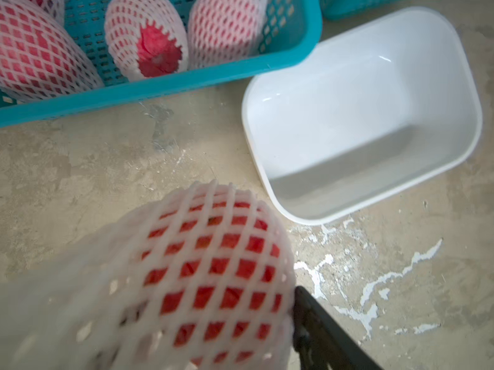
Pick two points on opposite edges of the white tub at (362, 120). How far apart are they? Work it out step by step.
Real size ≈ 16.5 cm
Edges: (330, 38), (396, 193)
Apparent size = √((396 − 330)² + (193 − 38)²) = 168 px
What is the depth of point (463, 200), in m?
0.294
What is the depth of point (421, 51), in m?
0.246
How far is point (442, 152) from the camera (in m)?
0.242
